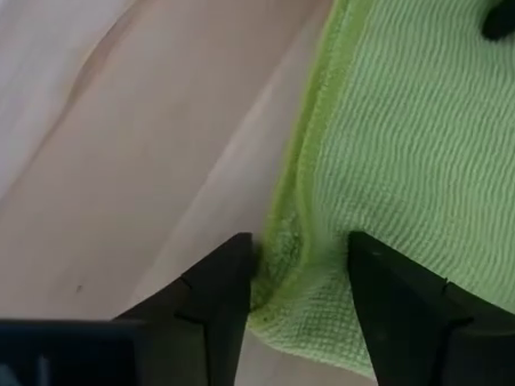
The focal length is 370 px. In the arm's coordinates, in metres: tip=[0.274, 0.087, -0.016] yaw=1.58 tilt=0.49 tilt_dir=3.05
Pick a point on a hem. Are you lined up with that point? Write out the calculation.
Hem: at (299, 278)
Where the gripper would land: (299, 248)
Error right in the picture ~ 0.000 m
Error up in the picture ~ -0.008 m
Picture right, in the arm's axes = (cos(yaw), sin(yaw)) = (cos(1.58), sin(1.58)) = (-0.009, 1.000)
Picture up, in the arm's axes = (-sin(yaw), cos(yaw)) = (-1.000, -0.009)
Move = error right * picture right + error up * picture up = 0.000 * (-0.009, 1.000) + (-0.008) * (-1.000, -0.009) = (0.008, 0.000) m
Goal = tip + move = (0.274, 0.087) + (0.008, 0.000) = (0.282, 0.087) m
Length of the move = sqrt(0.008**2 + 0.000**2) = 0.008 m
Lined up (within 0.02 m)? 0.008 < 0.02, so yes
